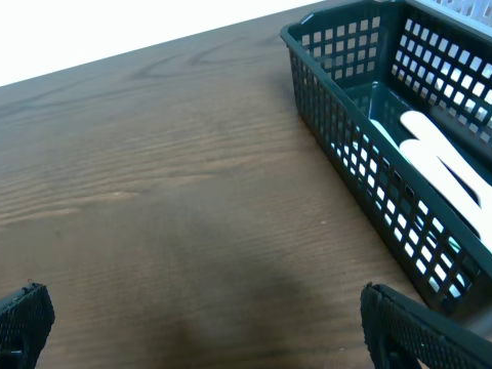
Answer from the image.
End effector frame, image vertical: up or down toward the dark basket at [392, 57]? up
Please estimate how far the dark basket lies ahead of the gripper tips along its pointing axis. 294 mm
State whether the dark basket appears left or right of the gripper. right
